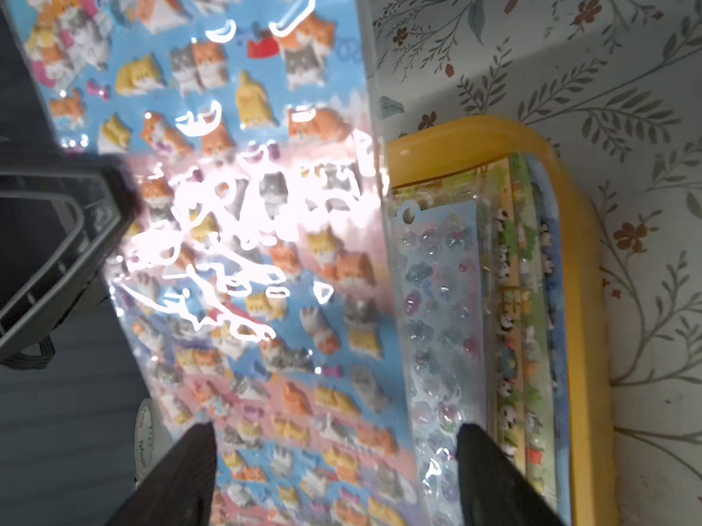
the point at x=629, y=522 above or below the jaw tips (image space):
below
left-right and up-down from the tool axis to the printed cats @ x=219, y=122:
left 0.03 m / up 0.06 m
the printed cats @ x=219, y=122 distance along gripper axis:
0.04 m
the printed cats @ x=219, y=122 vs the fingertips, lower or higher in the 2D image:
higher
